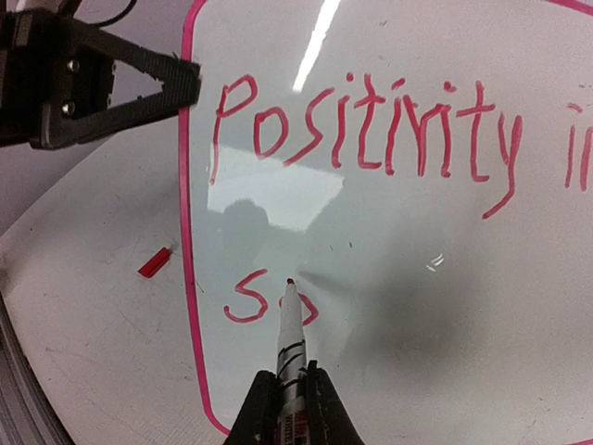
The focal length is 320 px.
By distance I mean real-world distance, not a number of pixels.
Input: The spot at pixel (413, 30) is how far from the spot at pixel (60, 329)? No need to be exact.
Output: 42 cm.
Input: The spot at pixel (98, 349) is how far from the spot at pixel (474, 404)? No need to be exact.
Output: 33 cm.
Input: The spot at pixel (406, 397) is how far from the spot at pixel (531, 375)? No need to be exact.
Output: 7 cm.
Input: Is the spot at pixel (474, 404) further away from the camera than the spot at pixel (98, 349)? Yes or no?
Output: No.
